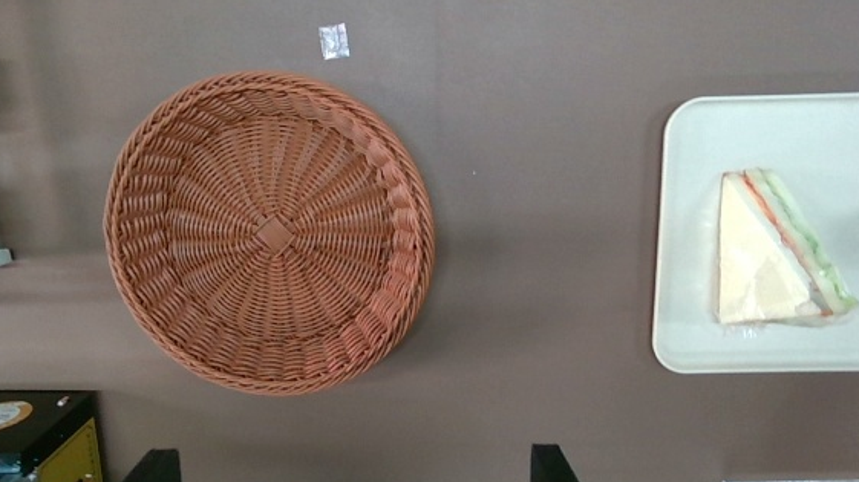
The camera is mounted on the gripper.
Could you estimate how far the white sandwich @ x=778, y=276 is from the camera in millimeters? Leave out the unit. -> 497
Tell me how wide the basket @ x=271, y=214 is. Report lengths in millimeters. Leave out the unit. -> 291
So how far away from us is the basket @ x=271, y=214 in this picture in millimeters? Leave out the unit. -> 560
